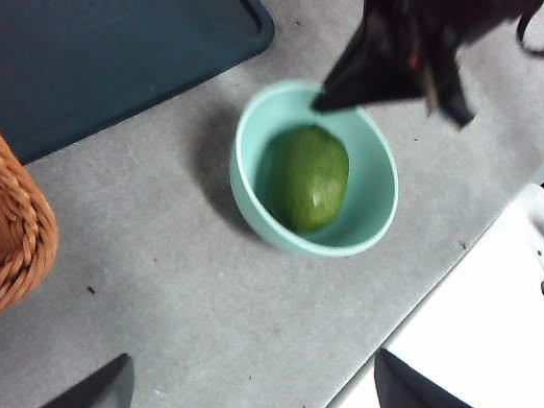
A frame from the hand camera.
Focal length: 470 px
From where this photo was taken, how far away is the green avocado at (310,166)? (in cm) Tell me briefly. 32 cm or so.
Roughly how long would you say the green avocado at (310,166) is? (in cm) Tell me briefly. Best guess, 8 cm.
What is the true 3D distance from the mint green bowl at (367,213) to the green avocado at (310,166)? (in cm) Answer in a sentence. I get 6 cm.
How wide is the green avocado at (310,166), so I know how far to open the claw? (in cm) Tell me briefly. Close to 5 cm.
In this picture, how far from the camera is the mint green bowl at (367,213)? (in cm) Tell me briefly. 35 cm.
